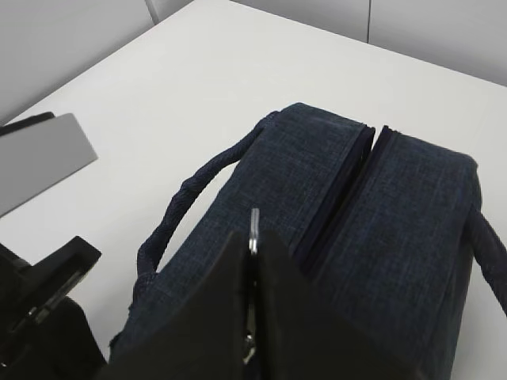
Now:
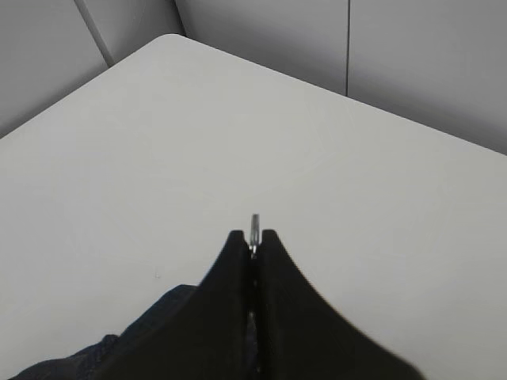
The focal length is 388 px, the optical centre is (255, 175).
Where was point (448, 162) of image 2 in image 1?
[456, 89]
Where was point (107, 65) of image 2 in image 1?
[153, 22]
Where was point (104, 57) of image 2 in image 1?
[152, 15]
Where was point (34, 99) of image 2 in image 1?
[96, 50]
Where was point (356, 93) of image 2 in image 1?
[377, 40]
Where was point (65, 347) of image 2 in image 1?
[145, 229]
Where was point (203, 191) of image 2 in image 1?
[247, 119]
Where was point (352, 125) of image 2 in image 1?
[374, 64]
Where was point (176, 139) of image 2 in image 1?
[220, 80]
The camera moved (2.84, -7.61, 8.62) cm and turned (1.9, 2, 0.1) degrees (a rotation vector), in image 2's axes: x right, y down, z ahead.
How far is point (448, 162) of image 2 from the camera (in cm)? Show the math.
In image 1: (456, 89)
Lens distortion: small
With the camera's turn undone = (456, 89) rotated by (-1.9, -2, -0.1) degrees = (438, 103)
Disparity in y = 103 - 162 = -59 px
Pixels from centre = 103 - 175 = -72 px
Depth = (focal length * move down - pixels from centre * move ahead) / disparity = (388 * (-7.61) - (-72) * 8.62) / (-59) = (-2952.68 - (-620.64)) / (-59) = -2332.04 / (-59) = 39.5 cm
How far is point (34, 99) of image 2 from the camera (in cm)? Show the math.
In image 1: (96, 50)
Lens distortion: small
With the camera's turn undone = (96, 50) rotated by (-1.9, -2, -0.1) degrees = (81, 63)
Disparity in x = 81 - 34 = 47 px
Pixels from centre = 81 - 255 = -174 px
Depth = (focal length * move right - pixels from centre * move ahead) / disparity = (388 * 2.84 - (-174) * 8.62) / 47 = (1101.92 - (-1499.88)) / 47 = 2601.8 / 47 = 55.4 cm
